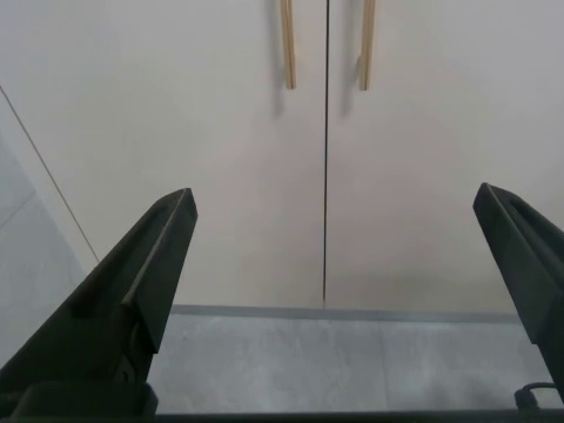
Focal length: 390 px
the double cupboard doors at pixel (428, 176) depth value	52.1 cm
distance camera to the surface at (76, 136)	53.3 cm
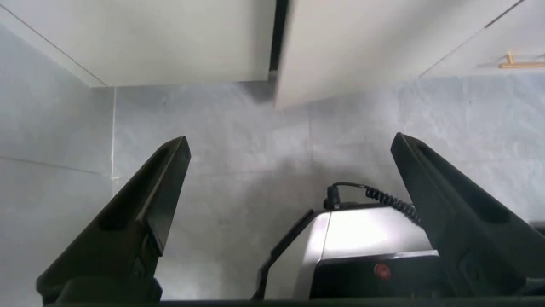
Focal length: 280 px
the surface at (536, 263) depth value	6.6 cm
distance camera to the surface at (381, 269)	52.9 cm
